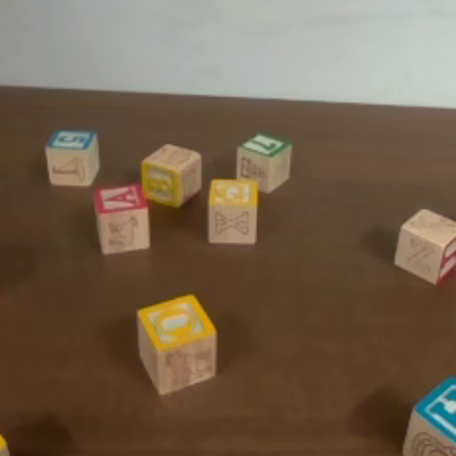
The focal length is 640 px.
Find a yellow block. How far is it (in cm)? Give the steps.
Location: (174, 320)
Endpoints: (146, 332), (204, 313)
Size in pixels = √((204 − 146)² + (332 − 313)²) = 61 px
Actual size ≈ 2.9 cm
Distance = focal length × actual size / size in pixels = 640 × 2.9 / 61 = 30.4 cm
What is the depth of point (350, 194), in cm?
48.5
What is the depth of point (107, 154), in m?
0.52
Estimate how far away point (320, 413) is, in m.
0.31
